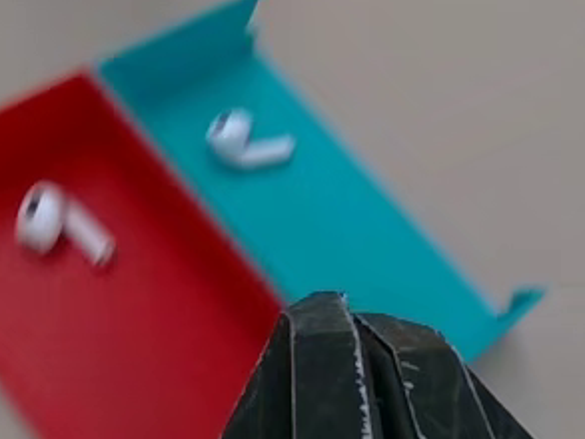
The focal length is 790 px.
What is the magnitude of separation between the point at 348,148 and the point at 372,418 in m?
0.235

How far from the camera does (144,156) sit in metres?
0.251

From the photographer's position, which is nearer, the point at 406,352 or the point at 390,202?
the point at 406,352

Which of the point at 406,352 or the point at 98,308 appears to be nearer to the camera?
the point at 406,352

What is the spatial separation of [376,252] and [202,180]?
0.065m

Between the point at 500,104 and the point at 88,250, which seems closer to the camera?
the point at 88,250

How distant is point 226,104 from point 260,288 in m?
0.086

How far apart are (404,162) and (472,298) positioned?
5.9cm

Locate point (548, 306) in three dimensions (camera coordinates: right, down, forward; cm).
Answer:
(9.2, 3.1, 28.1)

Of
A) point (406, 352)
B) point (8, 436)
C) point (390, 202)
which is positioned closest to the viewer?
point (406, 352)

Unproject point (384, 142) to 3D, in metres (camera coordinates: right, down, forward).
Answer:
(0.035, -0.029, 0.302)

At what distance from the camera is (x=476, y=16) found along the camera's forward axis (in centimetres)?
34.7

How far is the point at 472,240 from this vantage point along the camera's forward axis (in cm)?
28.8

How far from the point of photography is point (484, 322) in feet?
0.883

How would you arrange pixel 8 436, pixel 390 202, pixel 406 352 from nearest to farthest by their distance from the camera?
pixel 406 352 → pixel 8 436 → pixel 390 202

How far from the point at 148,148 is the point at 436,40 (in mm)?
146

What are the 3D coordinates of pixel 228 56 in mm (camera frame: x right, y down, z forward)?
(-24, -61, 302)

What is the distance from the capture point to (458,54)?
333 mm

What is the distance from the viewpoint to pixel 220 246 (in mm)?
242

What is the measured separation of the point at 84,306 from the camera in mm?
243

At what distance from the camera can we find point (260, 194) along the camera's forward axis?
27.8 cm

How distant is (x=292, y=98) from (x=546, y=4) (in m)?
0.138

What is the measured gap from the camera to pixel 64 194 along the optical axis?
0.852ft
